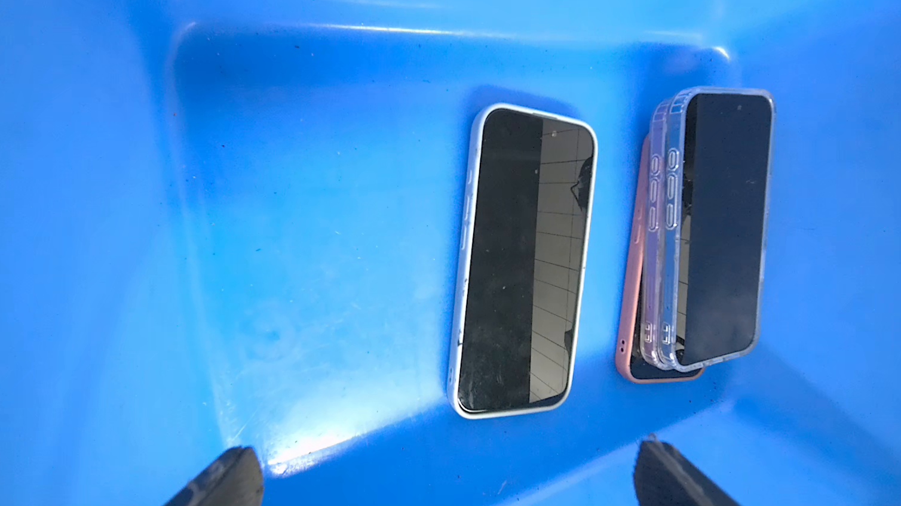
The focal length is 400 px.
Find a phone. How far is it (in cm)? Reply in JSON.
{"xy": [529, 193], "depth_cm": 21.5}
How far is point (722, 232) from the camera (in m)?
0.23
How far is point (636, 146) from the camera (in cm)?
24.6
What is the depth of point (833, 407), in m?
0.24
